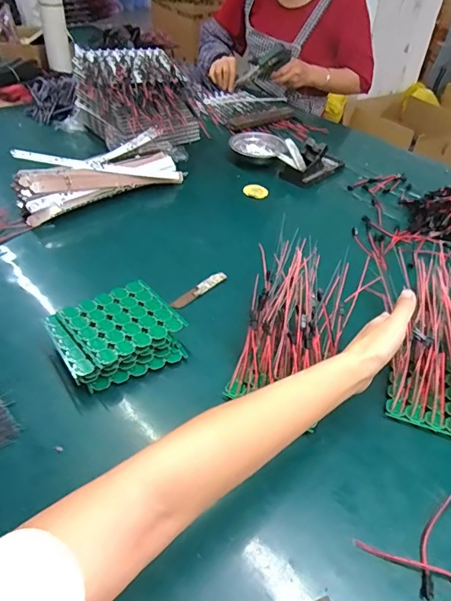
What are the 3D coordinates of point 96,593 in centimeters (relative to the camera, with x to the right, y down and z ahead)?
(-7.1, 16.2, 24.3)

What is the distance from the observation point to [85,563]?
24.1 centimetres

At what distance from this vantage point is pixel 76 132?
3.547 feet

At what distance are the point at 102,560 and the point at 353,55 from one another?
1.50 metres

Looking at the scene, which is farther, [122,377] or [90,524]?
[122,377]

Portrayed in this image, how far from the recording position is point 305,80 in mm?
1329

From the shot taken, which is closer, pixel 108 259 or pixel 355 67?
pixel 108 259

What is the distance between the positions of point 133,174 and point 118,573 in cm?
72.9

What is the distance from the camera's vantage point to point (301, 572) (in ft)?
1.22

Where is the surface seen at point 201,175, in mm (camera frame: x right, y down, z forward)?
(-51, -263, 932)

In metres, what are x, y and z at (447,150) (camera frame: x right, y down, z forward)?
(1.255, -0.849, 2.479)

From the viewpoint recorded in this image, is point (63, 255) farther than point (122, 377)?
Yes

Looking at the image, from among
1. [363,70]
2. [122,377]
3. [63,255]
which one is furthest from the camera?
[363,70]

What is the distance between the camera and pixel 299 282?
538 mm

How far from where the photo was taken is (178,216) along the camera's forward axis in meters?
0.86

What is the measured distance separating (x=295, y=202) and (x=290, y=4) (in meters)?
0.77

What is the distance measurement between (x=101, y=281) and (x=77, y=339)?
0.26 metres

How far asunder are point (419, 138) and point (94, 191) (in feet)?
6.77

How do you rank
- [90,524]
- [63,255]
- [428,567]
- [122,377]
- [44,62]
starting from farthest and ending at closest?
1. [44,62]
2. [63,255]
3. [122,377]
4. [428,567]
5. [90,524]

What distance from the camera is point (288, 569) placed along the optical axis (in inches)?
14.70

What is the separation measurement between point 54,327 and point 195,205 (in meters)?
0.45

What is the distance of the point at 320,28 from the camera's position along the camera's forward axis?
1.33 metres

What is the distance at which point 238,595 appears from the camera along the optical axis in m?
0.36
